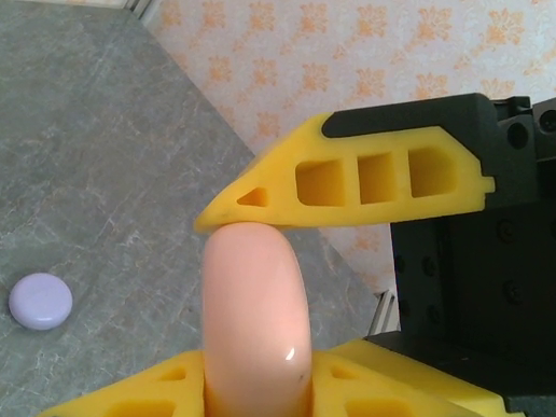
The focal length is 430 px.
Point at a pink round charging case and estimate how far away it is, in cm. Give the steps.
Pixel: (254, 323)
Opposite edges: (204, 342), (310, 337)
Span in the image = √((310 - 204)² + (342 - 337)²) = 106 px
True span ≈ 1.9 cm
Distance = focal length × true span / span in the image = 430 × 1.9 / 106 = 7.7 cm
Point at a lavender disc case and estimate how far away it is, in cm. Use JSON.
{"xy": [41, 302], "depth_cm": 34.7}
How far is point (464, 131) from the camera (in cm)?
9.1
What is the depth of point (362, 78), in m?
0.697
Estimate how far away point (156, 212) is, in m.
0.523
